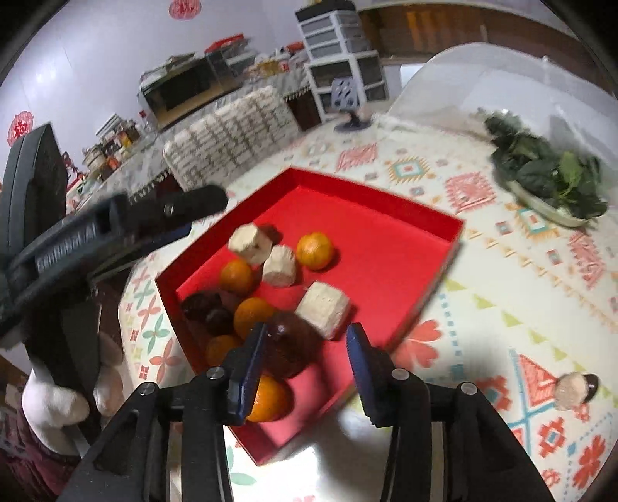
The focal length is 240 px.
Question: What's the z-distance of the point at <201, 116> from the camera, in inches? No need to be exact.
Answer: 37 inches

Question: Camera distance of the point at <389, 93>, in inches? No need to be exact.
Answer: 47 inches

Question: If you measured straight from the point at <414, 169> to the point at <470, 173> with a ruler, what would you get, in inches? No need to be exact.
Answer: 3 inches

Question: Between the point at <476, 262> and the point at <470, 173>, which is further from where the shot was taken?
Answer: The point at <470, 173>

